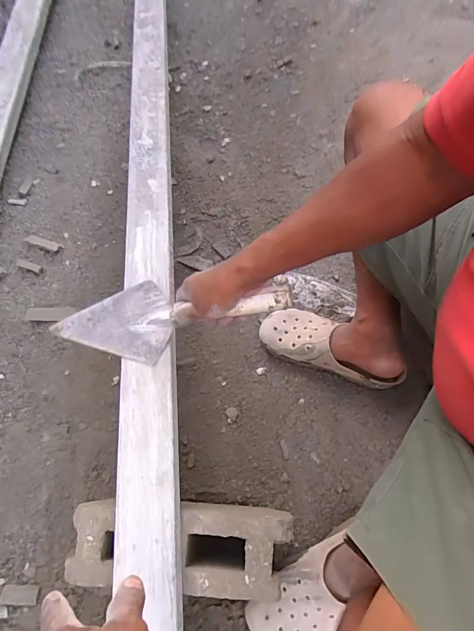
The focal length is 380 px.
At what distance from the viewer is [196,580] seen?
487 millimetres

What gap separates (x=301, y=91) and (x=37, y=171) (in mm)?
763

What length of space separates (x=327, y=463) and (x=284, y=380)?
17.3 cm

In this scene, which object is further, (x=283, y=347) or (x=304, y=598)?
(x=283, y=347)

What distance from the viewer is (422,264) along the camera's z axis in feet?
1.72

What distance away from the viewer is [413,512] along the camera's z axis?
1.211ft

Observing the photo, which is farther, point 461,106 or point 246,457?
point 246,457

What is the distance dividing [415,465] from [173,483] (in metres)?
0.30

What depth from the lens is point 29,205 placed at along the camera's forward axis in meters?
0.99

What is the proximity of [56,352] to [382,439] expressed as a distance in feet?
2.25

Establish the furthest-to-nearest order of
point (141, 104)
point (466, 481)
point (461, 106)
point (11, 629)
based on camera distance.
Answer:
point (141, 104) → point (11, 629) → point (466, 481) → point (461, 106)

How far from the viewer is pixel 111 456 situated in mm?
735

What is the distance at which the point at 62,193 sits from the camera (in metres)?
1.01

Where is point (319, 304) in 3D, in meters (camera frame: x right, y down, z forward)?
(0.182, -0.025, 0.833)

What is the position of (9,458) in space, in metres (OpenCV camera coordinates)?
(-0.431, 0.272, 0.718)

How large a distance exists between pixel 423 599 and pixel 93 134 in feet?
4.11

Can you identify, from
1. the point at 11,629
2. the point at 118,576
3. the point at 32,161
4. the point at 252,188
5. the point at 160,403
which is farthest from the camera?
the point at 32,161

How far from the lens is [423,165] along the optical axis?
34.4 cm

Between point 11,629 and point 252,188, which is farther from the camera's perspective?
point 252,188

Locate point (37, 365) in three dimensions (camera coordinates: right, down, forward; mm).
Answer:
(-427, 106, 811)

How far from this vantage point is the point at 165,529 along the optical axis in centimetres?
47.9

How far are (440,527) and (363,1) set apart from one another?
1412mm

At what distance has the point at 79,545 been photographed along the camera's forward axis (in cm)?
51.7
